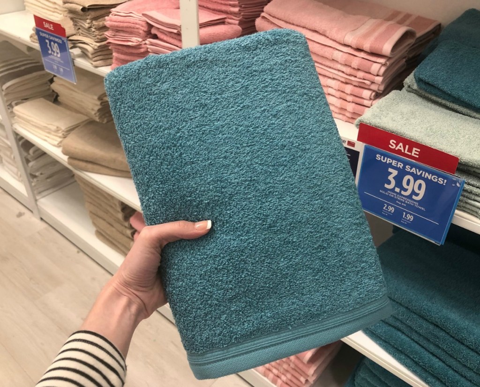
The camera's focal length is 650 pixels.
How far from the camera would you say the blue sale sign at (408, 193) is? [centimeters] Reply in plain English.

The estimated depth of the blue sale sign at (408, 193) from the camera is 98.4cm.

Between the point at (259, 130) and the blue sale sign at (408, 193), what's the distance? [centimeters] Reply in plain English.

Measured point to point, the point at (259, 130) and the blue sale sign at (408, 193) are 27.2cm apart.

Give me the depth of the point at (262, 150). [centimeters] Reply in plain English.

The picture puts the point at (262, 150) at a depth of 86.7cm.

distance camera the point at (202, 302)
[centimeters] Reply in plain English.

In this image, the depth of the point at (202, 302) is roughly 89.3cm.

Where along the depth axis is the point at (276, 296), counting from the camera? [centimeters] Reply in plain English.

The point at (276, 296) has a depth from the camera of 89.3cm.

